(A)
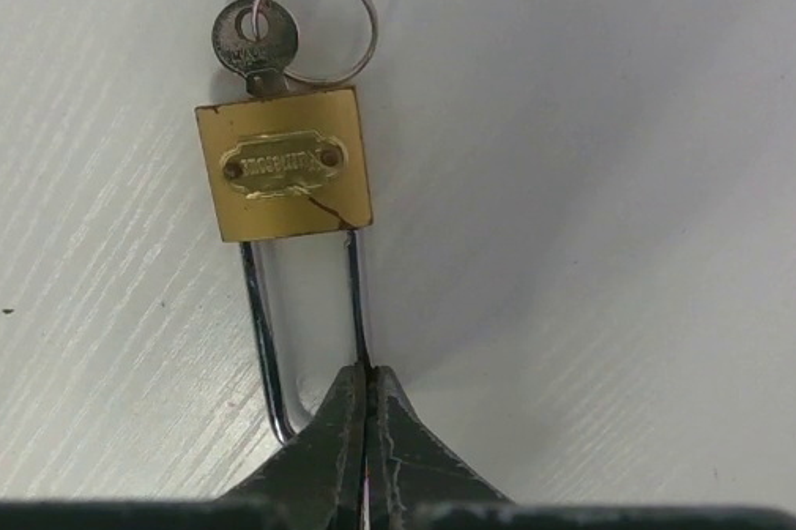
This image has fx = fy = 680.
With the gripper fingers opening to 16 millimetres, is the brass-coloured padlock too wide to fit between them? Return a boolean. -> True
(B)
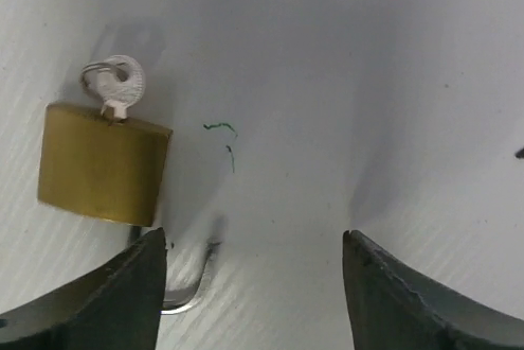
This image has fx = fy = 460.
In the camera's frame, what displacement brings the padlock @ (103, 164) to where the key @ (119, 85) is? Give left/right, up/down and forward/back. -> 3 millimetres right, 25 millimetres up, 7 millimetres forward.
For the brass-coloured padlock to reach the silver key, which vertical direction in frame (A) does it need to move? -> Up.
